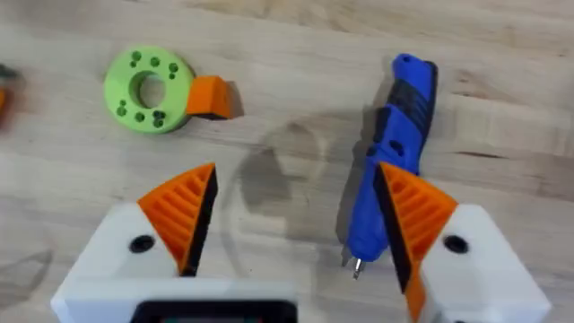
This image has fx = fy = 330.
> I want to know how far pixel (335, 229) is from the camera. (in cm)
~35.1 cm
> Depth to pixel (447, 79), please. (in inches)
~13.4 in
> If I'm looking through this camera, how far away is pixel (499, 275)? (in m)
~0.110 m
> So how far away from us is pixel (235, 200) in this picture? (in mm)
~350 mm
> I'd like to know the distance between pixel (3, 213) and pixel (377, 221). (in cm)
~39.3 cm
